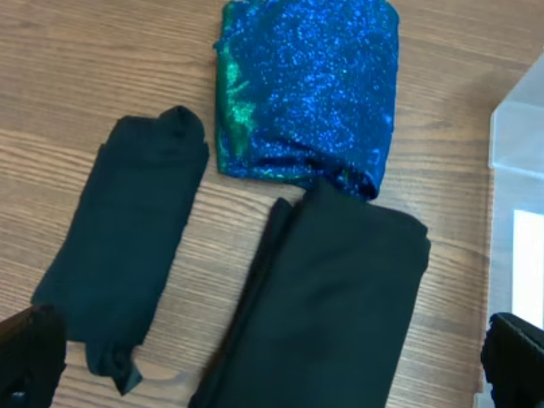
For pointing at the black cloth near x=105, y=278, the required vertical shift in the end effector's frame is down.
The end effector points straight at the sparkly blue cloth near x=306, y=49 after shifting 2.8cm right and 0.2cm up.
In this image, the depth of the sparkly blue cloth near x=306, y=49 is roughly 37.8cm.
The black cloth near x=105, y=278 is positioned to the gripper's left.
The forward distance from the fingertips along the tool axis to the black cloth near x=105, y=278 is 20.7cm.
